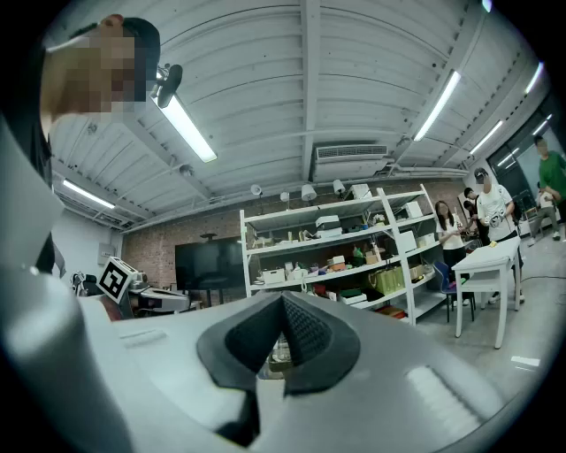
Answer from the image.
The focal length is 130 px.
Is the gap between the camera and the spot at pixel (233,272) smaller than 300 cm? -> yes
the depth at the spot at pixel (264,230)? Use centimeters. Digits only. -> 222.0
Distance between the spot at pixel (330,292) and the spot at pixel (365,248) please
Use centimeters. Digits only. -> 106.6
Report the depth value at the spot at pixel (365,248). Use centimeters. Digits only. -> 199.7
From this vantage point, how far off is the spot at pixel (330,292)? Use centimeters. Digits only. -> 143.9
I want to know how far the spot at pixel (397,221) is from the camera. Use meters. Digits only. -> 1.467
